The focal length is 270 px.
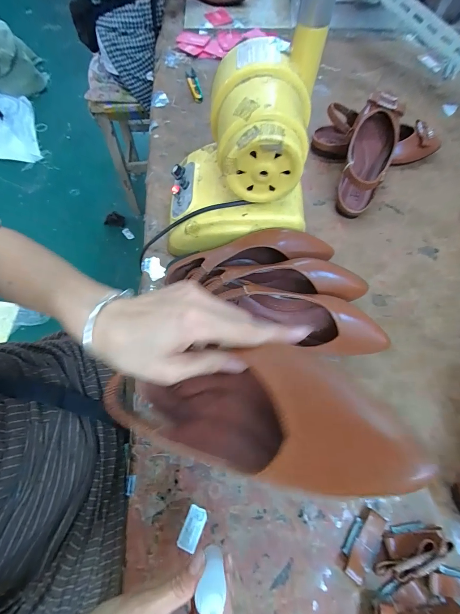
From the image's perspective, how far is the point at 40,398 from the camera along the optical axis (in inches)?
13.52

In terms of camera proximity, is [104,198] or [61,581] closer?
[61,581]

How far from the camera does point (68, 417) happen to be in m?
0.362

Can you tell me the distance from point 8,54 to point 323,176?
2.123 meters

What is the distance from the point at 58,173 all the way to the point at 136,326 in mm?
1801

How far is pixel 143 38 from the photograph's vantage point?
789 millimetres

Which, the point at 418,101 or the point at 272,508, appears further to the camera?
the point at 418,101

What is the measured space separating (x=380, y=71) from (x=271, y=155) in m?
0.605

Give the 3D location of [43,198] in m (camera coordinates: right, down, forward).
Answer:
(-1.009, -0.584, 1.479)

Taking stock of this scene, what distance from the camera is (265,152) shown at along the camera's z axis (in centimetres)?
29.7

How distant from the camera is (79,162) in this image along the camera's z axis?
168.1 cm

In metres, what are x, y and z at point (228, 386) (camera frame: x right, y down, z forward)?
(-0.001, 0.067, 0.230)

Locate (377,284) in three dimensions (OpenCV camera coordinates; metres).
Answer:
(0.229, -0.034, 0.423)

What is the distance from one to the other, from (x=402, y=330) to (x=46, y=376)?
19.76 inches

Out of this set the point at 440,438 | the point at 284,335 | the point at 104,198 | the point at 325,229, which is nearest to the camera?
the point at 284,335

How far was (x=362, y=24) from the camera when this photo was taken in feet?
2.183

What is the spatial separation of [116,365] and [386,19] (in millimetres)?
958

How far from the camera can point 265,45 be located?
307 millimetres

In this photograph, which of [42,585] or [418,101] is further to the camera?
[418,101]

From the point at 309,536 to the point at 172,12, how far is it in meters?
1.176

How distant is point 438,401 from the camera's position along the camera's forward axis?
0.356 m

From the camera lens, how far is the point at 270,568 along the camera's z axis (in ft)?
0.944

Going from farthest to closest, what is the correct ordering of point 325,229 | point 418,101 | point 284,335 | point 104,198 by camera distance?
1. point 104,198
2. point 418,101
3. point 325,229
4. point 284,335
